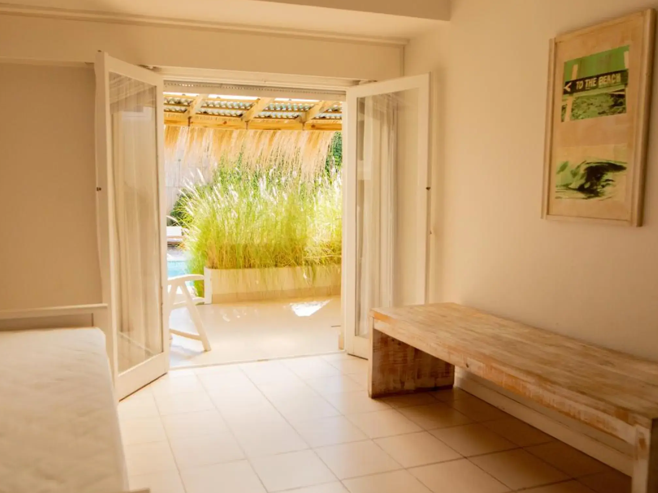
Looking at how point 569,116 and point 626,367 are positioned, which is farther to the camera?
point 569,116

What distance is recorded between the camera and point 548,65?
3.04 m

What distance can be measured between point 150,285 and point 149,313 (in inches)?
7.5

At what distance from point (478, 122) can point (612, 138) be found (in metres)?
0.99

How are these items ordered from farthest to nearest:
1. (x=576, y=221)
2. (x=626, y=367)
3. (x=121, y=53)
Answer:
1. (x=121, y=53)
2. (x=576, y=221)
3. (x=626, y=367)

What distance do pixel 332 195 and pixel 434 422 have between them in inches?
170

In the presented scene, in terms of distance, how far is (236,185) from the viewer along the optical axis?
6883mm

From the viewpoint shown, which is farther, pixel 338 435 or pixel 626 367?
pixel 338 435

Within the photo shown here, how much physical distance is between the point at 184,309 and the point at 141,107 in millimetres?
2983

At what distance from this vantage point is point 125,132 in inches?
142

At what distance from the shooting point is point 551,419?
3118 millimetres

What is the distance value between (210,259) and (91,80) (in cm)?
329

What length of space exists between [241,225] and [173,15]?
11.1 ft

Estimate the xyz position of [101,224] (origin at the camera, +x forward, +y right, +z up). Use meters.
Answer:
(3.28, -1.31, 0.12)

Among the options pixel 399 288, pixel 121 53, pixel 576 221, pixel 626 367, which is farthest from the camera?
pixel 399 288

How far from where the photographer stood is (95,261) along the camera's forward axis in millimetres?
3791

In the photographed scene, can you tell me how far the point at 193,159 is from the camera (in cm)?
745

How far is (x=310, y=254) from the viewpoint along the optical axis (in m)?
7.04

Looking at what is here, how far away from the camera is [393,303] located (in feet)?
14.4

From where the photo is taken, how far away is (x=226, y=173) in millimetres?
7268

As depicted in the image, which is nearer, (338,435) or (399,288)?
(338,435)

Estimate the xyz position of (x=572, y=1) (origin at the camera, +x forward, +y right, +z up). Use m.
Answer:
(2.93, 1.15, 1.17)

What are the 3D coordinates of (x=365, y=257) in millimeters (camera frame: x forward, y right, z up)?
(4455, 263, -85)
